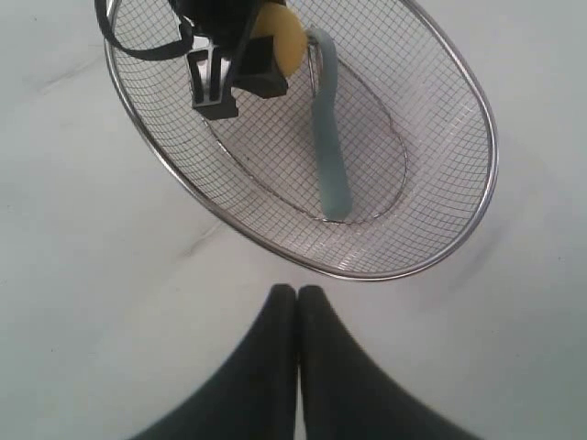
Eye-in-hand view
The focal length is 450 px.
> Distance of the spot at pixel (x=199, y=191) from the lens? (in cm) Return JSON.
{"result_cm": 30.4}
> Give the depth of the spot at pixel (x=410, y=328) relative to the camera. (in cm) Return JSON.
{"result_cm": 35.6}
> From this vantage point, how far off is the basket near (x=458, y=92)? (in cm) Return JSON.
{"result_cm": 34.1}
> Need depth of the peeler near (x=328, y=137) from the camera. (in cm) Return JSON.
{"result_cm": 36.6}
